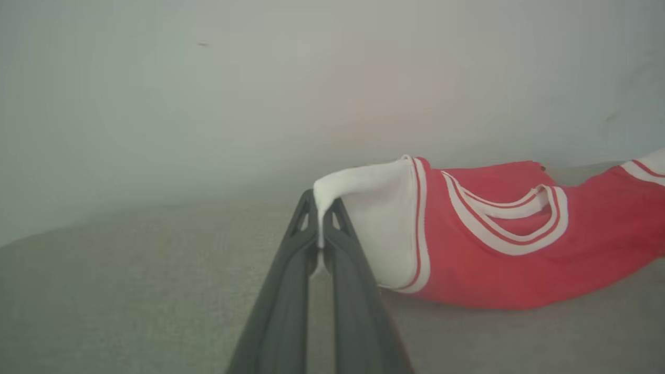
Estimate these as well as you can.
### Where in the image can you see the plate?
Can't see any plate

### Compute the depth of the pale wall at pixel 205,103 in camera coordinates. Report lengths in inches. Leave out the unit.
14.9

